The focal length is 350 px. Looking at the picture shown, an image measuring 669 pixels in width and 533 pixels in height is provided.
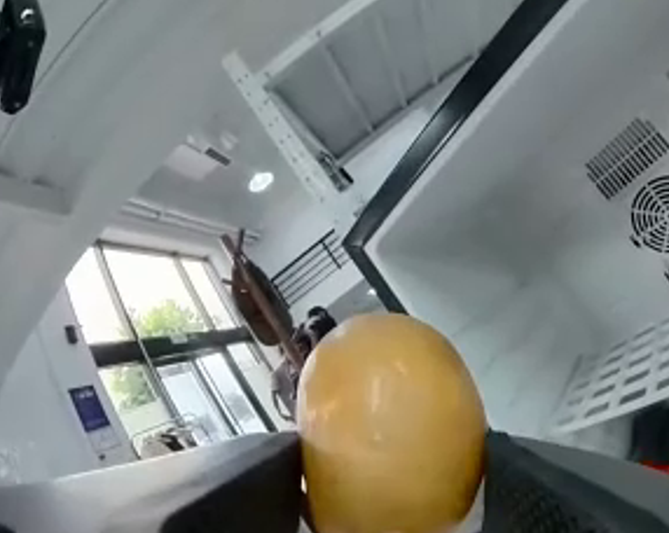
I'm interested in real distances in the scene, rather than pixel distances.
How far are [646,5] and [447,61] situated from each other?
1180 mm

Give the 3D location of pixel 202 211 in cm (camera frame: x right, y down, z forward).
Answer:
(-229.6, -93.5, 602.9)

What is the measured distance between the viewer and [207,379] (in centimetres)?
480.1

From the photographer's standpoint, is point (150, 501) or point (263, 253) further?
point (263, 253)

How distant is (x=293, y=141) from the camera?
2.504 ft

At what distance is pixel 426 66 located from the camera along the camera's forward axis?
1.107 metres

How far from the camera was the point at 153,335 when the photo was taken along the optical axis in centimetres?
449.2

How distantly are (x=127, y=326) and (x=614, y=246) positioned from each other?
4924 millimetres

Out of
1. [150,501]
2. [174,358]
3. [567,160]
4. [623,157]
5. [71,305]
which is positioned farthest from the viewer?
[174,358]

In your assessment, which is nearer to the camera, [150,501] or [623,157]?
[150,501]

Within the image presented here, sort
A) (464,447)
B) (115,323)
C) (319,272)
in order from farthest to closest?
(319,272) → (115,323) → (464,447)

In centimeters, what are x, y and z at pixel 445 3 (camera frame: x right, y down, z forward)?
(30.3, -77.9, 85.9)

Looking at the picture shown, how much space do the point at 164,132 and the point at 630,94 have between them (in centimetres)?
193.4

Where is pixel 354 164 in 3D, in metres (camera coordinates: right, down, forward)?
(0.077, -0.423, 1.437)

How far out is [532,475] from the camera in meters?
0.061

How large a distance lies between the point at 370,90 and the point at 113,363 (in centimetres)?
402.3

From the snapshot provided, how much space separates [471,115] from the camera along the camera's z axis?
0.663 feet

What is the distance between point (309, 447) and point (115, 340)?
4.704 meters

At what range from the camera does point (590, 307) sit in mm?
347

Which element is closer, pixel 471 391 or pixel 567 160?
pixel 471 391

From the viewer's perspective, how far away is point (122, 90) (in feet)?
5.162

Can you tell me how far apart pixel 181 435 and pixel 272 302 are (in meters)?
3.610

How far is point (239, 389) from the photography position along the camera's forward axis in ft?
17.112
